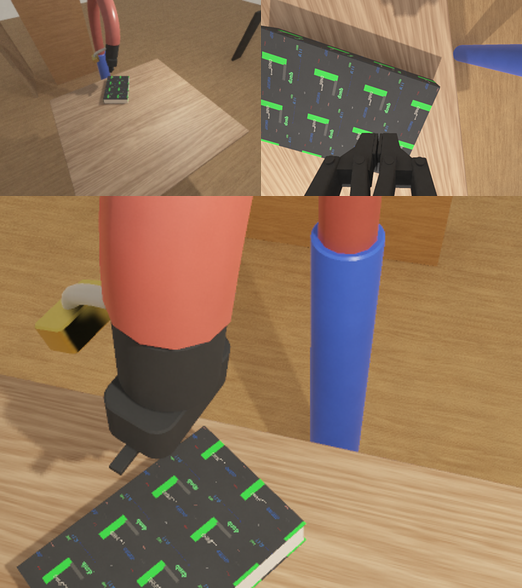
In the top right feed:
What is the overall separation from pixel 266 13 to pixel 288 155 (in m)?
0.204

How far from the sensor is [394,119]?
178mm

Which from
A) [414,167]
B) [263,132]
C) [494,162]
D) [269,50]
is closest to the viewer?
[414,167]

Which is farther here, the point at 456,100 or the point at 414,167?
the point at 456,100

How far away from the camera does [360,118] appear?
179 mm

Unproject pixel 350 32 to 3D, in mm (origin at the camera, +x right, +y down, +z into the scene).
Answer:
(-49, -79, 181)

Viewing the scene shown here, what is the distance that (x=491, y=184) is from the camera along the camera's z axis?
1.170m

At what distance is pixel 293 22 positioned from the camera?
7.07 inches

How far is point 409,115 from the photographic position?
0.176 m

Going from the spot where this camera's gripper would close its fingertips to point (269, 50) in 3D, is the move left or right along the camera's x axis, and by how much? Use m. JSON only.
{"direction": "left", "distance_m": 0.119}

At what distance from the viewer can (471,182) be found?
3.831 ft

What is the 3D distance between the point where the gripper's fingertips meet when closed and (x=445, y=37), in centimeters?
14.8

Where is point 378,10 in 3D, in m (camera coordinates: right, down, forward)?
(-0.015, -0.100, 0.173)

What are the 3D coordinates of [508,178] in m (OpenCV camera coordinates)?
(0.891, 0.615, 1.147)

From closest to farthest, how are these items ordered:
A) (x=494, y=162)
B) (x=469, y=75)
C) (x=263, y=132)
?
(x=263, y=132) → (x=469, y=75) → (x=494, y=162)

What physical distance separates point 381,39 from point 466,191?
279mm

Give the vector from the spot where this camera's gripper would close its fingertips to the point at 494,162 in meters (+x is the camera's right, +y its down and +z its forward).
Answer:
(0.758, 0.440, 1.002)

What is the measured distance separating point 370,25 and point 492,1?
2.980 ft

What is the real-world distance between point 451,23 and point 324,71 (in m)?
0.850

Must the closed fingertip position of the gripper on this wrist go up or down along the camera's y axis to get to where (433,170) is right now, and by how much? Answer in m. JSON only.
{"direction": "down", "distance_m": 0.088}

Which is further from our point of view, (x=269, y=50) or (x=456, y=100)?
(x=456, y=100)

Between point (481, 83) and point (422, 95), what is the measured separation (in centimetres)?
91.0

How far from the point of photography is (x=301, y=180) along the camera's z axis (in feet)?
0.855

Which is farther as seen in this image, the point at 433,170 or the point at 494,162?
the point at 494,162

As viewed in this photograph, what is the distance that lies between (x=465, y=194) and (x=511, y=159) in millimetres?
1145

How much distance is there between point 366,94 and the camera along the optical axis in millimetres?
169

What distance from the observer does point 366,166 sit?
0.237 feet
